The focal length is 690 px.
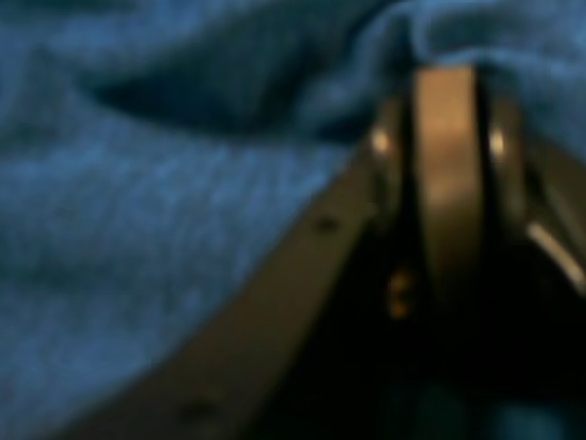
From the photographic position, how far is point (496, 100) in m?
0.096

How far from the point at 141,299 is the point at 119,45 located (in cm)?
4.7

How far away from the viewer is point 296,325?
70 mm

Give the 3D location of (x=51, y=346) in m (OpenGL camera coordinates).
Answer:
(-0.039, -0.021, -0.133)

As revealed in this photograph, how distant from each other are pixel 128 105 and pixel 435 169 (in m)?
0.070

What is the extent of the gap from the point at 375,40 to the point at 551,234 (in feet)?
0.155

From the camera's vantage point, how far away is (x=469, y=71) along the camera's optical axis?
0.312 feet

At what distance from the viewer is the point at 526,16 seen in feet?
0.353

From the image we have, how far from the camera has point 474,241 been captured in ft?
0.292

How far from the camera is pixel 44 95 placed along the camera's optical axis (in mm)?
141

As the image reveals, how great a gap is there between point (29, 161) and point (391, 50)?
70 millimetres

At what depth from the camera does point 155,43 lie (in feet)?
0.431

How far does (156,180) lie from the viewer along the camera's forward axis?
0.130 metres

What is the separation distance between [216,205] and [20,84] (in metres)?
0.047

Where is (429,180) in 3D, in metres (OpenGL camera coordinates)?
(0.018, 0.005, -0.090)

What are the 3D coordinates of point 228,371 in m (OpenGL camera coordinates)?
(-0.005, -0.013, -0.066)

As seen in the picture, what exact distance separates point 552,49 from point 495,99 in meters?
0.020

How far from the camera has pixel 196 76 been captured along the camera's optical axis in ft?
0.425
